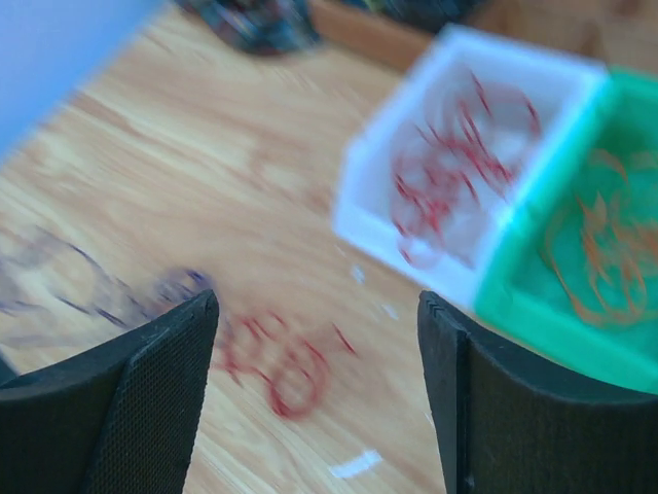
(1) What's the distance to the spot at pixel x=509, y=296 from the camera position, in mm? Roughly is fine. Just the number.
Solution: 268
(2) What is the Euclidean distance between the spot at pixel x=282, y=236 and the spot at pixel x=468, y=170, in mm? Roughly is fine. Just the number.
Solution: 168
(3) depth of the spot at pixel x=468, y=170
Report lengths in mm. Roughly is fine. Just the number.
Solution: 366
(4) Please compute the straight-line distance between the spot at pixel x=509, y=296 and the spot at pixel x=271, y=303. Report lengths in mm. Roughly is fine. Just the number.
Solution: 182
(5) Estimate the distance between the camera and the spot at pixel x=571, y=127. Report lengths in mm. Roughly is fine. Just the number.
Solution: 277
(6) which one closer to camera, the spot at pixel x=480, y=128 or the spot at pixel x=616, y=222?
Solution: spot at pixel x=616, y=222
